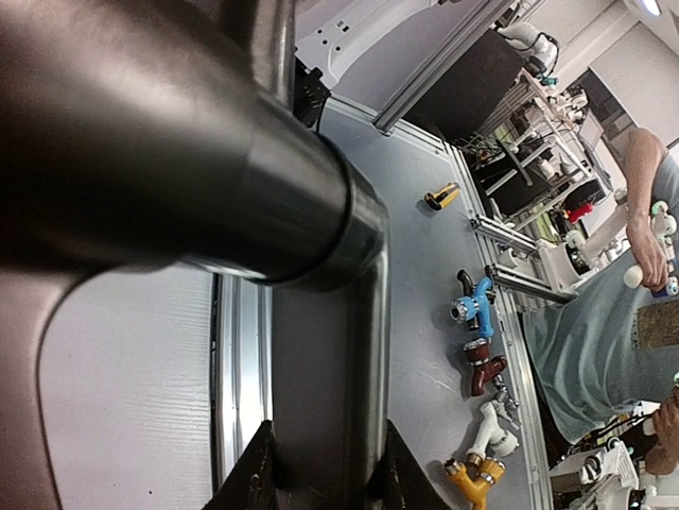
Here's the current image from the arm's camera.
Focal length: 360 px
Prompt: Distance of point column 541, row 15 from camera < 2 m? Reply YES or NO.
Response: NO

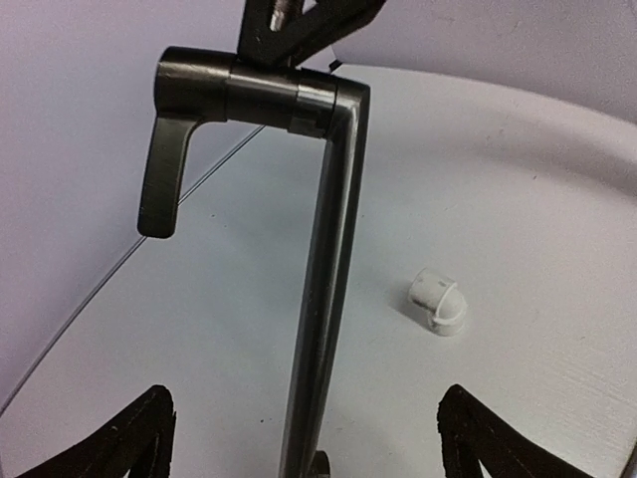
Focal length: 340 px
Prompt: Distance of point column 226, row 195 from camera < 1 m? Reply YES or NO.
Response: YES

